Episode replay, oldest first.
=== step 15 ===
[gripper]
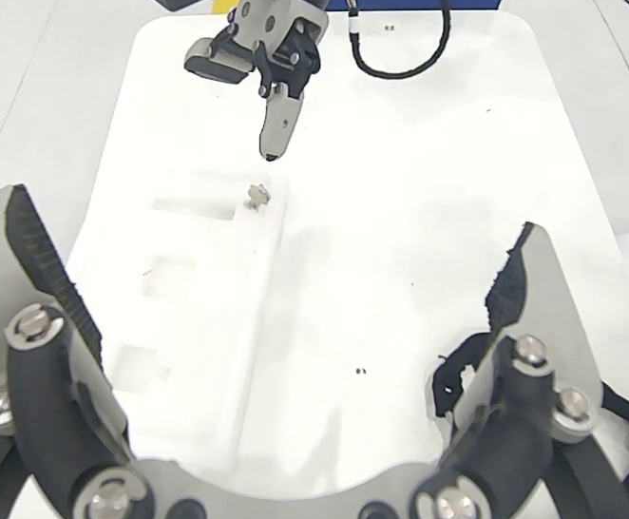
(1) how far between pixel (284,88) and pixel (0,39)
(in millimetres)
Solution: Roughly 1704 mm
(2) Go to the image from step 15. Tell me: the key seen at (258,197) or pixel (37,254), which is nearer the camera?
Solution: Pixel (37,254)
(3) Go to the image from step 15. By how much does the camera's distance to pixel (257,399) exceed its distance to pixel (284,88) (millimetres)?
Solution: Roughly 118 mm
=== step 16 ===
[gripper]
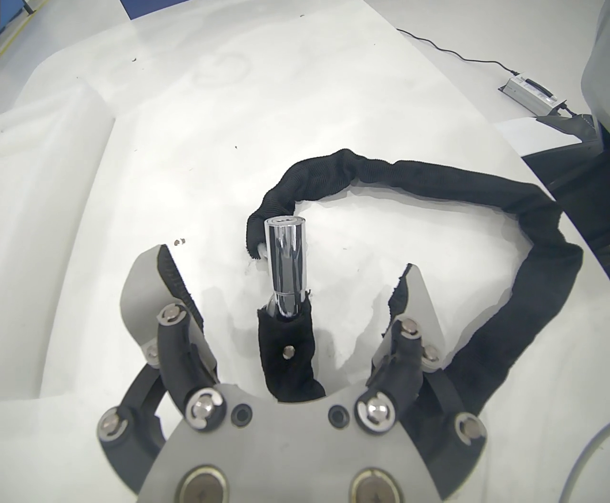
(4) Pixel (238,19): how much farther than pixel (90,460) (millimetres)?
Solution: Roughly 207 mm
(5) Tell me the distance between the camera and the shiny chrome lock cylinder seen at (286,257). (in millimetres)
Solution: Roughly 104 mm
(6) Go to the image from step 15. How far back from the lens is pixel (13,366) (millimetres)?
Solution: Roughly 75 mm
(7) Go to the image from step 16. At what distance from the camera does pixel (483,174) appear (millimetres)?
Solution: Roughly 146 mm
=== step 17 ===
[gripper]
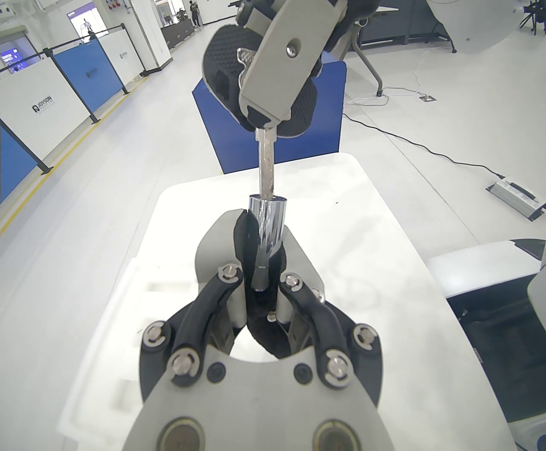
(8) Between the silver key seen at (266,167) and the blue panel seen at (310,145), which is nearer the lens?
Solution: The silver key
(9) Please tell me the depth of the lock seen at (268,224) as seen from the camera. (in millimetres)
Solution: Roughly 99 mm
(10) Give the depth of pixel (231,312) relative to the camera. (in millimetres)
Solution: Roughly 82 mm
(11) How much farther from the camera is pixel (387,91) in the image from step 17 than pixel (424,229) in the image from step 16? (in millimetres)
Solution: 1970 mm
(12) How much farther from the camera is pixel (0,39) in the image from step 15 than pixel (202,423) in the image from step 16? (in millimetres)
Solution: 1390 mm
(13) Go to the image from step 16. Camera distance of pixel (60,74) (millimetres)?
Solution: Roughly 338 mm
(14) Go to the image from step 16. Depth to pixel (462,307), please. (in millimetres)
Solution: Roughly 135 mm
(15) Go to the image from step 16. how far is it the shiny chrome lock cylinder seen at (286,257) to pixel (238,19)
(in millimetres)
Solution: Roughly 437 mm
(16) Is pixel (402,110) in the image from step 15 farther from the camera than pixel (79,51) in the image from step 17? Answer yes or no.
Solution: No
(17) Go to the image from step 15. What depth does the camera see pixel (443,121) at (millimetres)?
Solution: Roughly 581 mm
